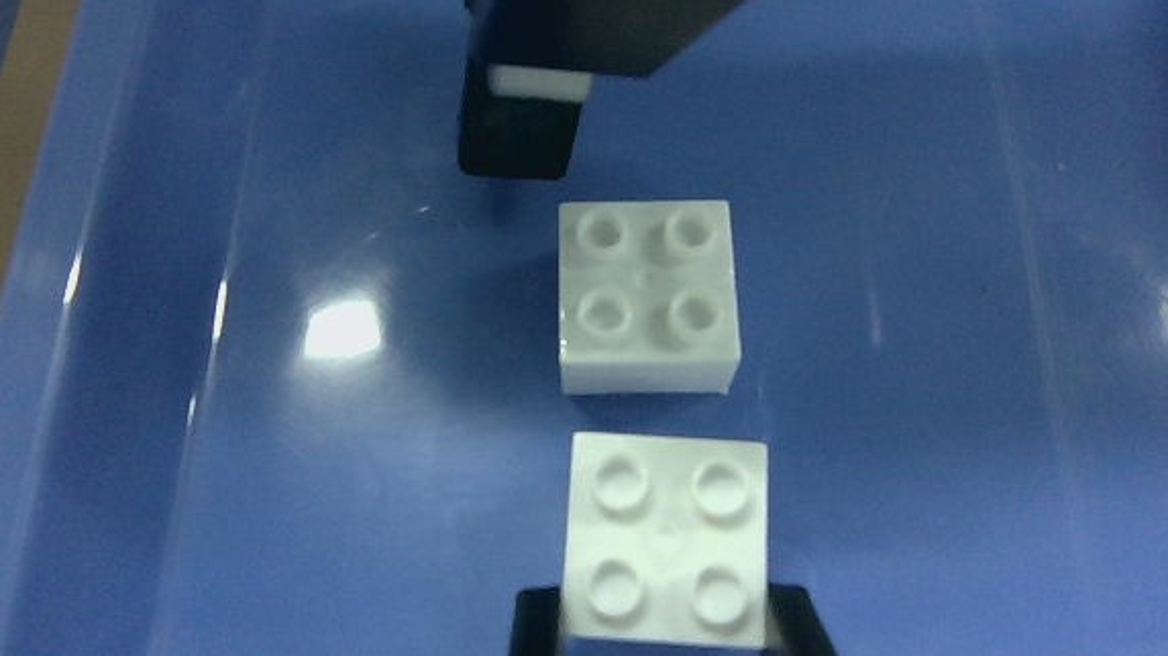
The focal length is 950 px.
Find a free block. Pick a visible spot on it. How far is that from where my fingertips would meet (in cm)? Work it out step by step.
Where the fingertips would meet: at (660, 646), depth ≈ 16.0 cm
Free block: at (647, 296), depth ≈ 16.8 cm
Ahead = object depth - fingertip depth = 16.8 - 16.0 = 0.8 cm
Right of the fingertips ≈ -0.2 cm
Down from the fingertips ≈ -5.9 cm
Distance = sqrt(ahead^2 + right^2 + down^2) = sqrt(0.8^2 + (-0.2)^2 + (-5.9)^2) = 6.0 cm
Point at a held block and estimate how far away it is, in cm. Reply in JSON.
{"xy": [667, 540], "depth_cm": 14.8}
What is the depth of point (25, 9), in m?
0.22
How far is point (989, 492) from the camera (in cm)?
17.7
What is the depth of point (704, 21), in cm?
10.7
